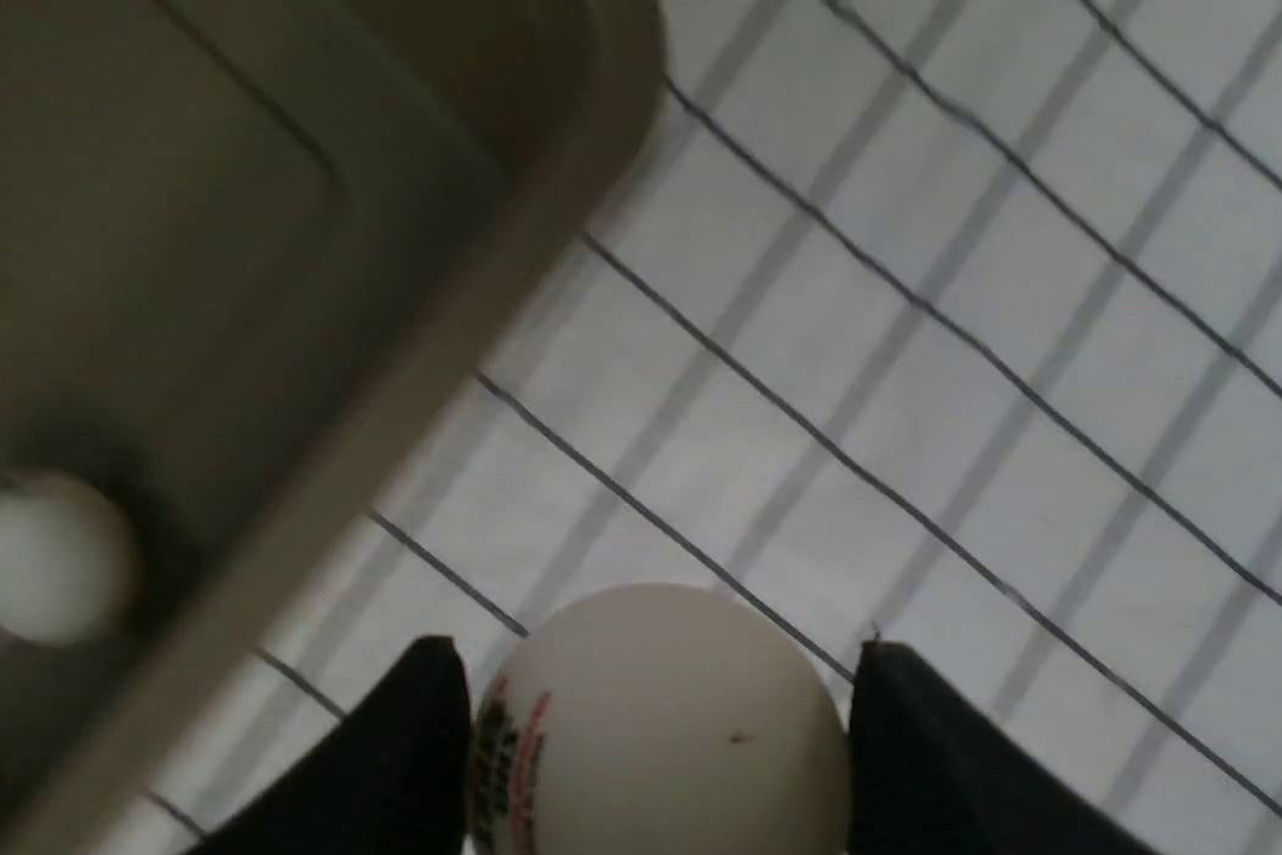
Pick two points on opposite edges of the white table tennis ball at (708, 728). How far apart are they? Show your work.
True size ≈ 3.6 cm
Endpoints: (477, 728), (843, 728)
Size in pixels = 843 - 477 = 366 px
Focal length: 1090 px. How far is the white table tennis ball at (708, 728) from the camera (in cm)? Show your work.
Distance = focal length × true size / size in pixels = 1090 × 3.6 / 366 = 10.7 cm
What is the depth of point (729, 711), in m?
0.101
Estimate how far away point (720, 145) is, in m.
0.297
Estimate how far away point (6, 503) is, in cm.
26.5
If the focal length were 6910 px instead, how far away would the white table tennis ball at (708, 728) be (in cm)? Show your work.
Distance = focal length × true size / size in pixels = 6910 × 3.6 / 366 = 68.0 cm
